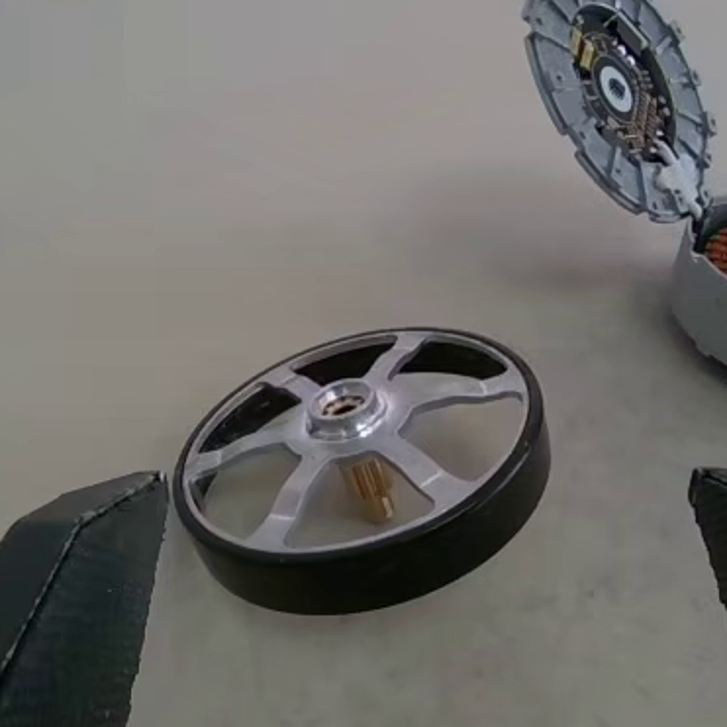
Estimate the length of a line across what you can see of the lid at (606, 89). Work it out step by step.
True size ≈ 3.6 cm
Edge pixels: (552, 111), (685, 59)
Size in pixels = √((685 − 552)² + (111 − 59)²) = 143 px
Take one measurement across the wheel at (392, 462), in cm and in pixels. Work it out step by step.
True size ≈ 6.5 cm
Edge pixels: (189, 531), (542, 413)
Size in pixels = √((542 − 189)² + (531 − 413)²) = 372 px
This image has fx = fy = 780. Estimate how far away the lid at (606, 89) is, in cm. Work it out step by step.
Distance = focal length × true size ÷ size in pixels = 780 × 3.6 ÷ 143 = 19.6 cm
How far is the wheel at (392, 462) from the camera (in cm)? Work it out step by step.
Distance = focal length × true size ÷ size in pixels = 780 × 6.5 ÷ 372 = 13.6 cm
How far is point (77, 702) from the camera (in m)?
0.070
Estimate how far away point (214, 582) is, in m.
0.152
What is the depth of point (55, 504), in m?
0.084
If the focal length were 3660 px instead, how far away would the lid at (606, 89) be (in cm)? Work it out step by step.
Distance = focal length × true size ÷ size in pixels = 3660 × 3.6 ÷ 143 = 92.1 cm
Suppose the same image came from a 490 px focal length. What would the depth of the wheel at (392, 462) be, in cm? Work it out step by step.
Distance = focal length × true size ÷ size in pixels = 490 × 6.5 ÷ 372 = 8.6 cm
